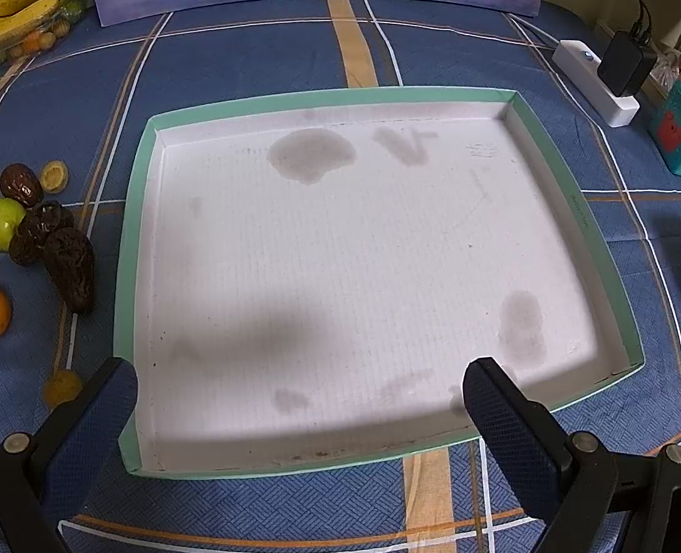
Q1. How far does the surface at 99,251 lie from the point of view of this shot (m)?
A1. The camera's distance to the surface at 99,251 comes out to 0.22 m.

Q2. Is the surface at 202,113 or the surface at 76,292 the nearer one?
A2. From the camera's viewpoint, the closer of the surface at 202,113 and the surface at 76,292 is the surface at 76,292.

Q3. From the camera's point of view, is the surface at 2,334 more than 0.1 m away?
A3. Yes

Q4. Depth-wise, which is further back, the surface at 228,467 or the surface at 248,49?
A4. Comparing the surface at 228,467 with the surface at 248,49, the object at greater depth is the surface at 248,49.

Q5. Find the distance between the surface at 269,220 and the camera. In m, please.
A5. Along the camera's viewing axis, the surface at 269,220 is 0.23 m out.

